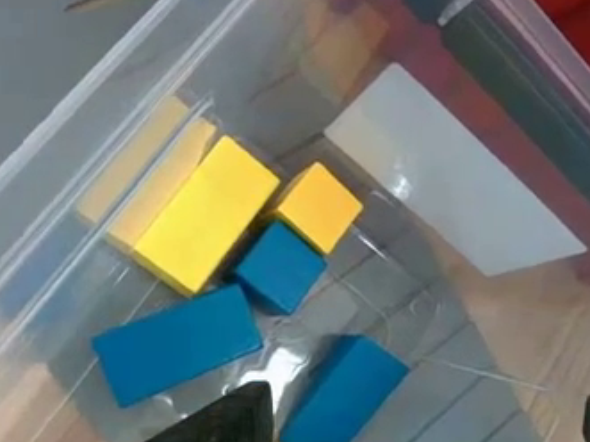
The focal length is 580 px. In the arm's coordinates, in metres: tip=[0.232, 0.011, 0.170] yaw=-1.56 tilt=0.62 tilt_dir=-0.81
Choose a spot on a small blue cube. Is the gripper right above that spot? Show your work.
Small blue cube: at (280, 268)
Spot straight below the gripper: (213, 369)
Gap right in the image ≈ 0.022 m
Gap up in the image ≈ 0.046 m
Image right, in the arm's axes = (cos(yaw), sin(yaw)) = (cos(-1.56), sin(-1.56)) = (0.011, -1.000)
Image up, in the arm's axes = (-sin(yaw), cos(yaw)) = (1.000, 0.011)
Move = gap right · image right + gap up · image up = 0.022 · (0.011, -1.000) + 0.046 · (1.000, 0.011) = (0.046, -0.021) m
New position = tip + move = (0.232, 0.011) + (0.046, -0.021) = (0.278, -0.010) m
Length of the move = √(0.046² + (-0.021)²) = 0.051 m
Lined up (within 0.02 m)? 0.051 ≥ 0.02, so no
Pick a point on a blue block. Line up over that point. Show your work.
Blue block: at (196, 335)
Spot straight below the gripper: (213, 369)
Gap right in the image ≈ -0.013 m
Gap up in the image ≈ 0.016 m
Image right, in the arm's axes = (cos(yaw), sin(yaw)) = (cos(-1.56), sin(-1.56)) = (0.011, -1.000)
Image up, in the arm's axes = (-sin(yaw), cos(yaw)) = (1.000, 0.011)
Move = gap right · image right + gap up · image up = -0.013 · (0.011, -1.000) + 0.016 · (1.000, 0.011) = (0.016, 0.013) m
New position = tip + move = (0.232, 0.011) + (0.016, 0.013) = (0.248, 0.024) m
Length of the move = √(0.016² + 0.013²) = 0.021 m
Already lined up (within 0.02 m)? 0.021 ≥ 0.02, so no
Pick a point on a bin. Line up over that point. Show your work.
Bin: at (414, 81)
Spot straight below the gripper: (213, 369)
Gap right in the image ≈ 0.050 m
Gap up in the image ≈ 0.108 m
Image right, in the arm's axes = (cos(yaw), sin(yaw)) = (cos(-1.56), sin(-1.56)) = (0.011, -1.000)
Image up, in the arm's axes = (-sin(yaw), cos(yaw)) = (1.000, 0.011)
Move = gap right · image right + gap up · image up = 0.050 · (0.011, -1.000) + 0.108 · (1.000, 0.011) = (0.109, -0.049) m
New position = tip + move = (0.232, 0.011) + (0.109, -0.049) = (0.341, -0.038) m
Length of the move = √(0.109² + (-0.049)²) = 0.120 m
Already lined up (within 0.02 m)? 0.120 ≥ 0.02, so no
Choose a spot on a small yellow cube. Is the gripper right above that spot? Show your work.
Small yellow cube: at (319, 205)
Spot straight below the gripper: (213, 369)
Gap right in the image ≈ 0.042 m
Gap up in the image ≈ 0.077 m
Image right, in the arm's axes = (cos(yaw), sin(yaw)) = (cos(-1.56), sin(-1.56)) = (0.011, -1.000)
Image up, in the arm's axes = (-sin(yaw), cos(yaw)) = (1.000, 0.011)
Move = gap right · image right + gap up · image up = 0.042 · (0.011, -1.000) + 0.077 · (1.000, 0.011) = (0.077, -0.041) m
New position = tip + move = (0.232, 0.011) + (0.077, -0.041) = (0.309, -0.030) m
Length of the move = √(0.077² + (-0.041)²) = 0.087 m
Lined up (within 0.02 m)? 0.087 ≥ 0.02, so no
